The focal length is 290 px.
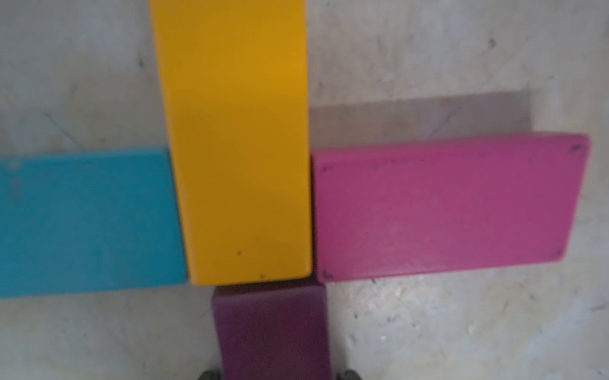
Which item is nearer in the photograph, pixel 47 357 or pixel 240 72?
pixel 240 72

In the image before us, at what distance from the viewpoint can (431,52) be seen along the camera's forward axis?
0.241 ft

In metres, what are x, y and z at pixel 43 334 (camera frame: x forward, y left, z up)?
(0.074, 0.075, -0.039)

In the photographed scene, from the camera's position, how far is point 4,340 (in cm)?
7.2

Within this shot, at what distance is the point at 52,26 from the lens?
0.194ft

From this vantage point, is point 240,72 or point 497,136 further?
point 497,136

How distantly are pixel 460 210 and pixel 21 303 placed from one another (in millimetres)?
114

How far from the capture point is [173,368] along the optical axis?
82 mm

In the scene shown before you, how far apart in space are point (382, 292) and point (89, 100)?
8.9 cm

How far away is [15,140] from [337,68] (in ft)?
0.254

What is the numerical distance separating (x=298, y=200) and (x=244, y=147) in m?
0.015

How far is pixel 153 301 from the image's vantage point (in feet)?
0.252

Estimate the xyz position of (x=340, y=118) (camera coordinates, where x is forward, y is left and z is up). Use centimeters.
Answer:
(7.3, -0.8, 1.6)

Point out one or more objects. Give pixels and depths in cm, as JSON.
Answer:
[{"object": "purple block", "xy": [272, 335], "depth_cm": 6.9}, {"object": "teal block", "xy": [31, 226], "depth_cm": 5.4}, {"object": "orange block", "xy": [231, 116], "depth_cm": 5.6}]

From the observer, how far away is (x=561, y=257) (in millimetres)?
75

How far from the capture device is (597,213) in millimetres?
91

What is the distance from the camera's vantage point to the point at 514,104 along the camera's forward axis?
0.080 meters
